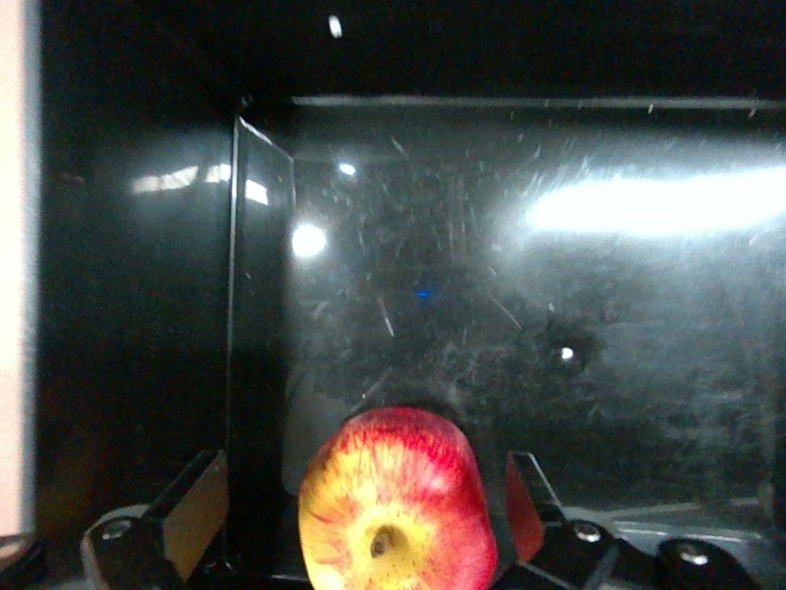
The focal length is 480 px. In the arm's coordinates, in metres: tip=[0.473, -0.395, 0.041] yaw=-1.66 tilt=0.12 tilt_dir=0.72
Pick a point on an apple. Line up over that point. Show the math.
Apple: at (391, 503)
Where the gripper would land: (367, 480)
Error right in the picture ~ 0.011 m
Error up in the picture ~ 0.001 m
Picture right, in the arm's axes = (cos(yaw), sin(yaw)) = (cos(-1.66), sin(-1.66)) = (-0.089, -0.996)
Picture up, in the arm's axes = (-sin(yaw), cos(yaw)) = (0.996, -0.089)
Move = error right * picture right + error up * picture up = 0.011 * (-0.089, -0.996) + 0.001 * (0.996, -0.089) = (0.000, -0.011) m
Goal = tip + move = (0.473, -0.395) + (0.000, -0.011) = (0.473, -0.406) m
Distance to move = sqrt(0.000**2 + (-0.011)**2) = 0.011 m
Lined up already (within 0.02 m)? 0.011 < 0.02, so yes
